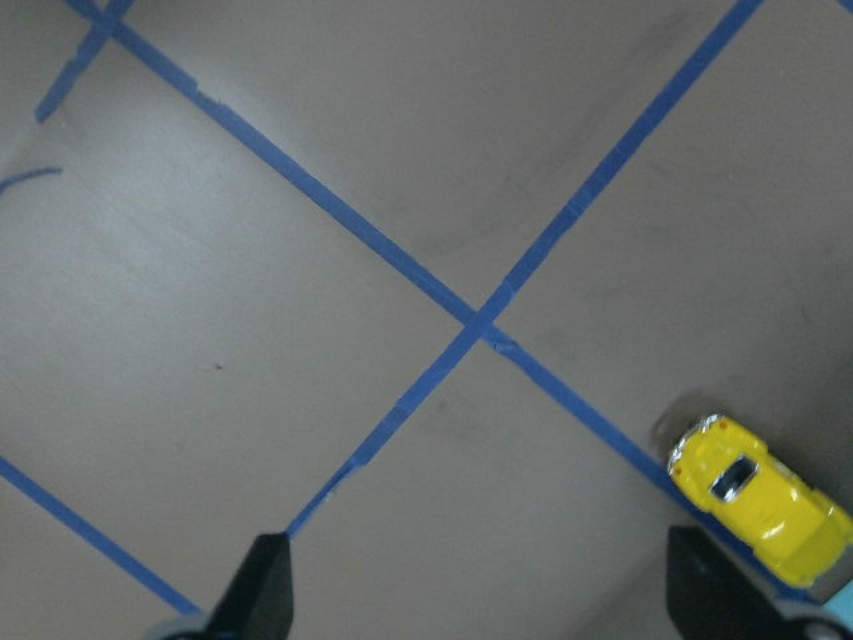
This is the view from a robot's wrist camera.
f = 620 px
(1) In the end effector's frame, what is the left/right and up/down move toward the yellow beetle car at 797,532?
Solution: 17.2 centimetres right, 6.2 centimetres down
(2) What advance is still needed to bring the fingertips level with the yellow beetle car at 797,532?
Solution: 14.3 centimetres
